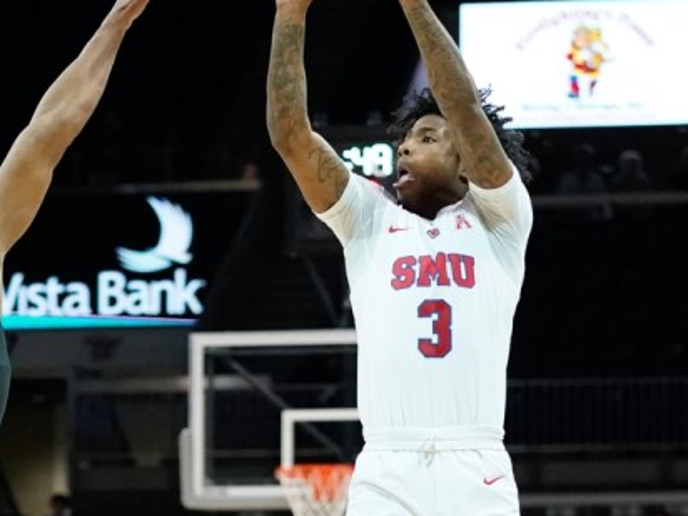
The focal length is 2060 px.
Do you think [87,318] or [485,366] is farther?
[87,318]

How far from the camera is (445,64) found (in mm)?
6029

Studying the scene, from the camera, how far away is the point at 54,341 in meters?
22.6

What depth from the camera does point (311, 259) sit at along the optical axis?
14.4 metres

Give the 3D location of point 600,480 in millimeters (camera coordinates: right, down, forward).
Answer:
(2481, 2151, 20017)

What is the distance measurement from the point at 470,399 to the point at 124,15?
5.76ft

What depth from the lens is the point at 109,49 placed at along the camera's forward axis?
658 cm

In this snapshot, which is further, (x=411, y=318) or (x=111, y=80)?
(x=111, y=80)

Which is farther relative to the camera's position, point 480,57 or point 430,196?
point 480,57

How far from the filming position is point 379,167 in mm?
13265

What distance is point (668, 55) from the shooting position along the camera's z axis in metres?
18.3

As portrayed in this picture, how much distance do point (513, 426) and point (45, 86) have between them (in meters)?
8.56

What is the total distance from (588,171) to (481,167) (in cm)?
1548

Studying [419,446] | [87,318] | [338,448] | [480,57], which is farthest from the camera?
[87,318]

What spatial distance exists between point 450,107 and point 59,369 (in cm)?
1690

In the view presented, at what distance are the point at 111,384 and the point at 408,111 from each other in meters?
16.2

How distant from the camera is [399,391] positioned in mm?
5952

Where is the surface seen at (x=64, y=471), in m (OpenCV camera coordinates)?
(-3.15, 2.41, 23.11)

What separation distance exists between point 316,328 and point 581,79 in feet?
15.8

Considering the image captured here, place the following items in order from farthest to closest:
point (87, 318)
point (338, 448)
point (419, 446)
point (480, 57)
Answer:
point (87, 318) → point (480, 57) → point (338, 448) → point (419, 446)

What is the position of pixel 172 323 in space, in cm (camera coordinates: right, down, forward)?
(-189, 72, 2264)

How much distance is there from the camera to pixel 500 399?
6051 mm

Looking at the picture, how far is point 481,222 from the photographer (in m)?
6.21
